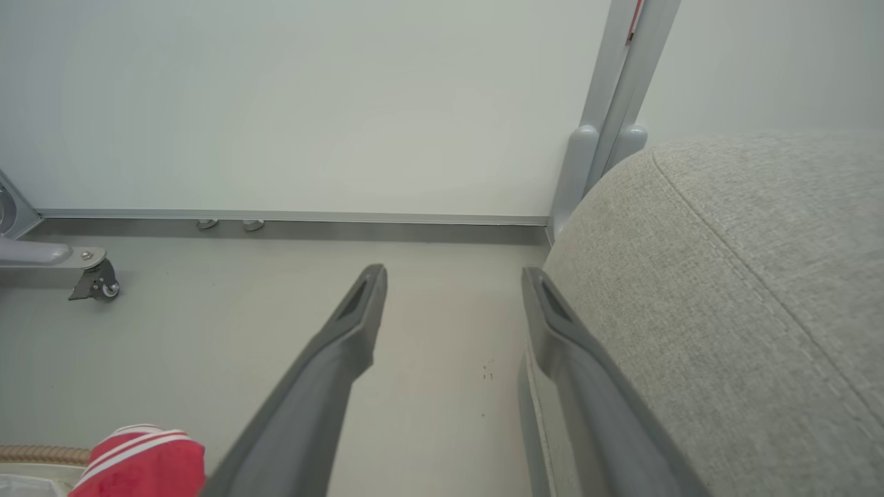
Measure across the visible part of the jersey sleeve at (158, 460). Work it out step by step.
Real size ~ 6.9 cm
Opposite edges: (88, 460), (204, 460)
Size in pixels = 204 - 88 = 116 px
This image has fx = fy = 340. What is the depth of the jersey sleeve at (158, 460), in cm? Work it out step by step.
Distance from the camera = focal length * real size / size in pixels = 340 * 6.9 / 116 = 20.2 cm
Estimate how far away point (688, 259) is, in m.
0.16
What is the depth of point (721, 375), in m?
0.13
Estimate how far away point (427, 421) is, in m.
0.40
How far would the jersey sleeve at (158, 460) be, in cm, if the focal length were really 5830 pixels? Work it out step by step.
Distance from the camera = focal length * real size / size in pixels = 5830 * 6.9 / 116 = 346.8 cm
